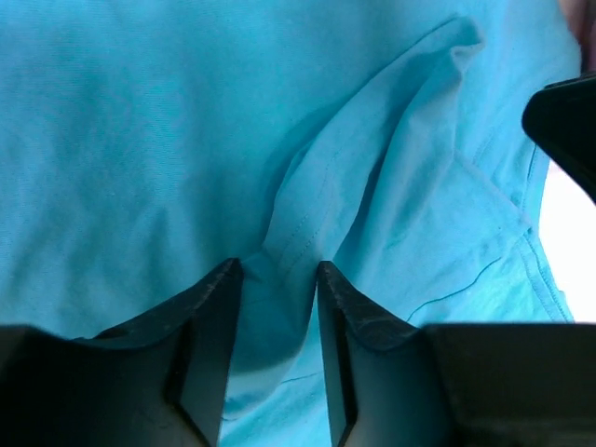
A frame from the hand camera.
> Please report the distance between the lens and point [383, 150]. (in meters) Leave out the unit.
0.158
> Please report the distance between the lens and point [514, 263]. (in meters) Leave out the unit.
0.233
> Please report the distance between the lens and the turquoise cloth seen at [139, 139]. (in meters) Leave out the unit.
0.119
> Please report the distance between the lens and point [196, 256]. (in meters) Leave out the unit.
0.142
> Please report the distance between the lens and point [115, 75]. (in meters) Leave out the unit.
0.111
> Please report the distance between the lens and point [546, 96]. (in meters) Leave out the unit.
0.095
